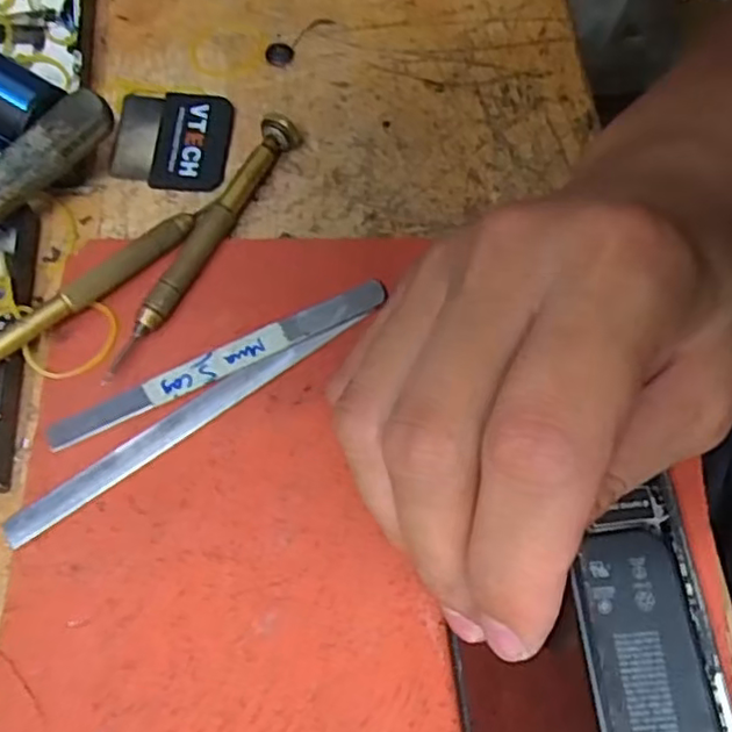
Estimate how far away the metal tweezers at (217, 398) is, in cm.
22.3
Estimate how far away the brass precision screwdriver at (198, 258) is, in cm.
23.8
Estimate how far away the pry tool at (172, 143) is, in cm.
26.0
